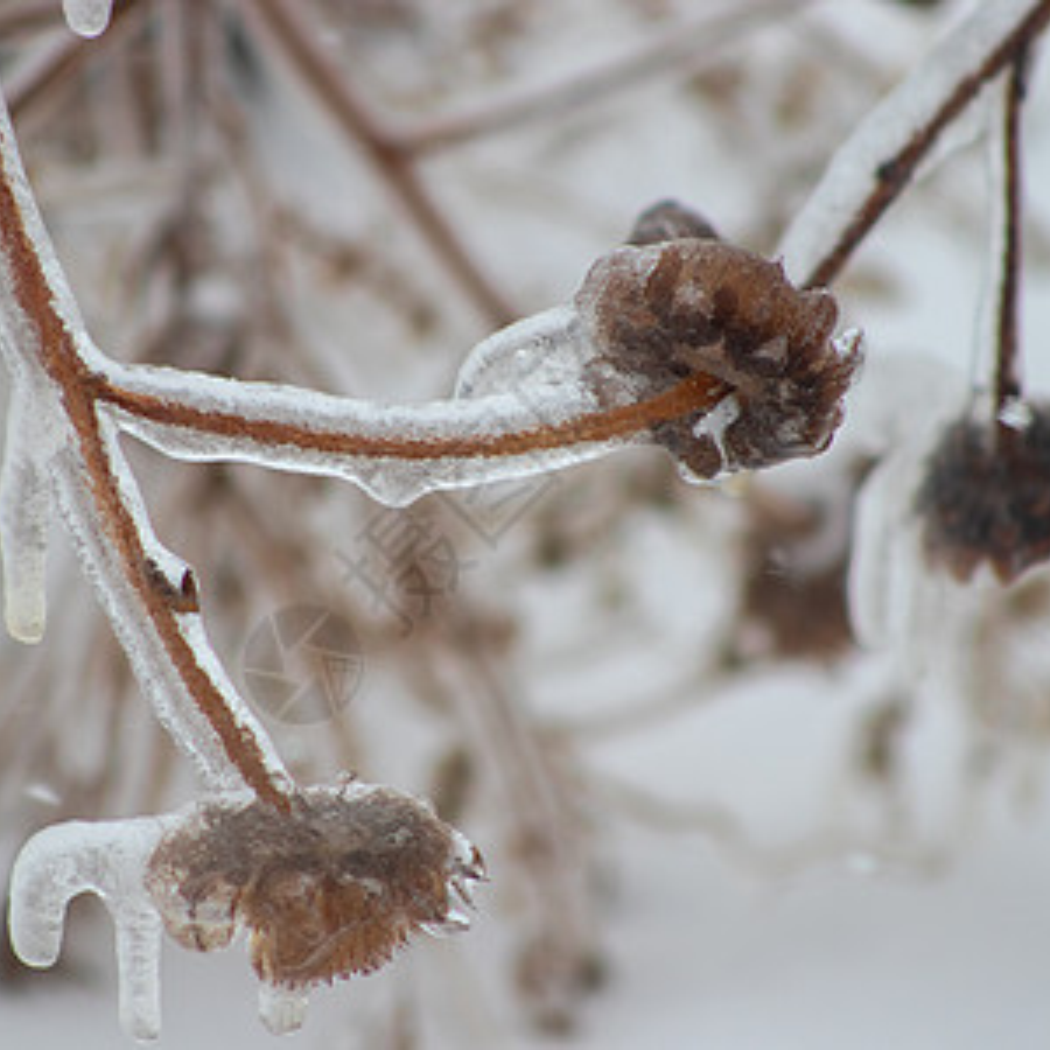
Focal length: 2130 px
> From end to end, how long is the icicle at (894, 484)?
1.8 cm.
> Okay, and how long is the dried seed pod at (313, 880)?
1.5 cm.
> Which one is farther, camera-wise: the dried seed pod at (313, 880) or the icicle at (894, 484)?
The icicle.
